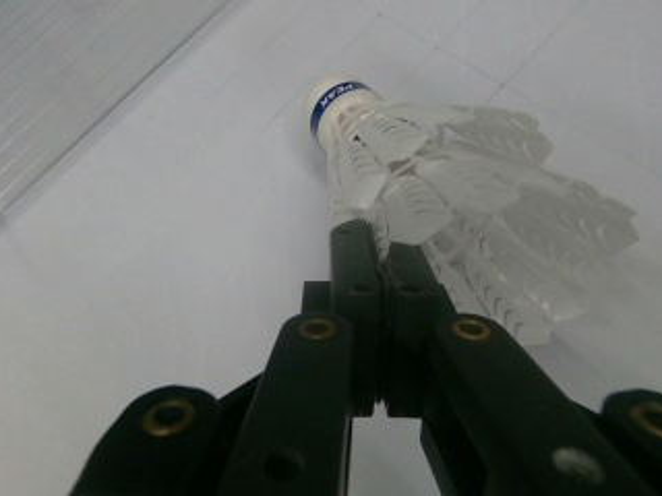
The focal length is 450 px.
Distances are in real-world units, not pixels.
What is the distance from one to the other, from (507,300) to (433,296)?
43 millimetres

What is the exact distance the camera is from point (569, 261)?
11.5cm

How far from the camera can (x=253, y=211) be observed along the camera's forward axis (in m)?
0.168

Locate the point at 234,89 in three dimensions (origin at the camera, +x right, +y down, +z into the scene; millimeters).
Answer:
(-40, -66, 188)

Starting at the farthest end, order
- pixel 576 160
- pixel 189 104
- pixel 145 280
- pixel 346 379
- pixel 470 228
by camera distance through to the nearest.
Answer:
pixel 189 104 > pixel 145 280 > pixel 576 160 > pixel 470 228 > pixel 346 379

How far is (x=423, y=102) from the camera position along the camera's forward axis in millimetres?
167

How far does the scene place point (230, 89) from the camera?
0.617 ft

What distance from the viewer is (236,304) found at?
0.516 ft

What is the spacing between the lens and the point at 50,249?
0.598ft

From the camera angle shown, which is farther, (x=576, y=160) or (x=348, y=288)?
(x=576, y=160)

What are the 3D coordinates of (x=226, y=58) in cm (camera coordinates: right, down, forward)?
(-4.5, -8.2, 19.4)

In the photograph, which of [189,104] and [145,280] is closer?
[145,280]

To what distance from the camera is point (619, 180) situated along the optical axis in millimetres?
143

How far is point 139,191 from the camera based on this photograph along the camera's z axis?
0.597ft

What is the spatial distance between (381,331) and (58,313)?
0.474ft

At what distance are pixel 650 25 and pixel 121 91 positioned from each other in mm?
211

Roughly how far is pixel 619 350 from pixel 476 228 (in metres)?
0.060

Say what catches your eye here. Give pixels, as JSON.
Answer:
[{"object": "white shuttlecock", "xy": [454, 187]}]
